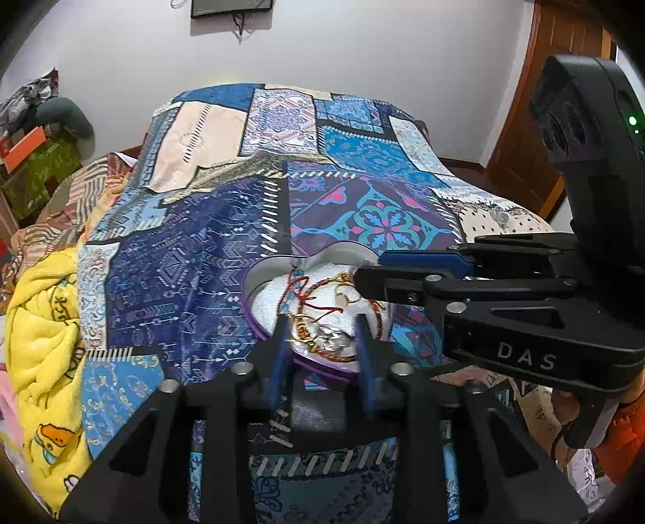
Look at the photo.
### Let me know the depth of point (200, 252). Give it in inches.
Estimated at 7.1 in.

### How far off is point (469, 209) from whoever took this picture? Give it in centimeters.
That's 28.5 cm.

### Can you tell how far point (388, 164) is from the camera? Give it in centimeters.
Its depth is about 49.3 cm.

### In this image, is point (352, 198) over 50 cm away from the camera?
no

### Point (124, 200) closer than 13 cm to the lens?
no

